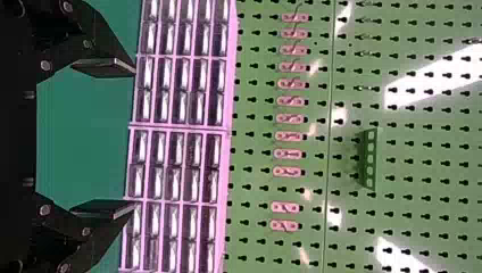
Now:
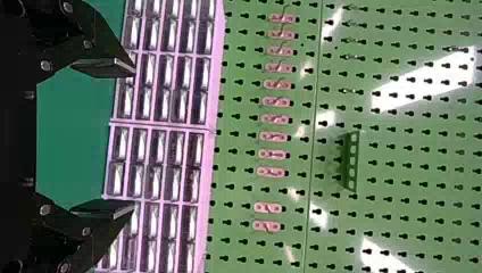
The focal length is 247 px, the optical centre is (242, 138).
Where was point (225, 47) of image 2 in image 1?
[238, 48]
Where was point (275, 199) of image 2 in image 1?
[292, 199]
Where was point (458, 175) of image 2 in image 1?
[481, 171]
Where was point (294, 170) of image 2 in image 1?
[311, 169]
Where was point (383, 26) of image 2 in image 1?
[398, 21]
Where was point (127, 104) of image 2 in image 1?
[146, 107]
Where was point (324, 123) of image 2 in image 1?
[340, 121]
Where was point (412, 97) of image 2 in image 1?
[430, 92]
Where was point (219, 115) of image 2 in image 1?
[235, 116]
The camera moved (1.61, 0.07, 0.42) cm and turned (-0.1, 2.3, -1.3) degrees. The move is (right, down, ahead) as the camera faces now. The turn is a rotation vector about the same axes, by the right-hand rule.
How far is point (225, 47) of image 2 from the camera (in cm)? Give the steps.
In image 1: (238, 48)
Lens distortion: small
Without the rotation = (238, 48) rotated by (0.1, -2.3, 1.3) degrees = (230, 47)
Parallax in x = 230 - 225 = 5 px, too small to triangulate
Depth by eye ≈ 71.4 cm
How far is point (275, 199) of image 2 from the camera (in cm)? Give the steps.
In image 1: (292, 199)
Lens distortion: small
Without the rotation = (292, 199) rotated by (0.1, -2.3, 1.3) degrees = (280, 199)
Parallax in x = 280 - 275 = 5 px, too small to triangulate
Depth by eye ≈ 68.5 cm
